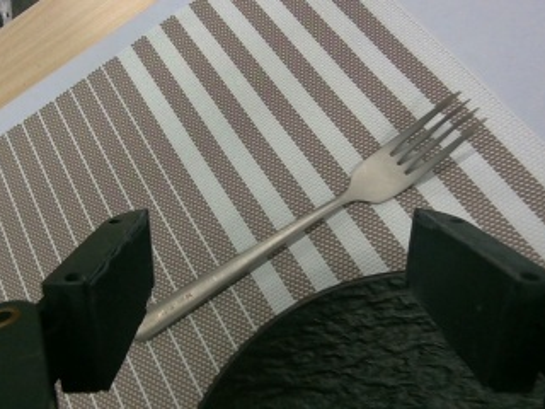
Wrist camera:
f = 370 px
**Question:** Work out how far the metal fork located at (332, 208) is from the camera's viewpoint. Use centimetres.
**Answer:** 18.4 cm

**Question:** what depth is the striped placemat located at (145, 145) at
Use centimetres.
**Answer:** 21.2 cm

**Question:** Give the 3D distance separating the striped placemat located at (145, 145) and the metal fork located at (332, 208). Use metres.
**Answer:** 0.114 m

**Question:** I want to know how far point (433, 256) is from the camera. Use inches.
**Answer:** 3.3 in

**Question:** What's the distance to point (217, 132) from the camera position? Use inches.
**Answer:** 8.2 in

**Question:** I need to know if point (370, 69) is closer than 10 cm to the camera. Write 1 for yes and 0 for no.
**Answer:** 0

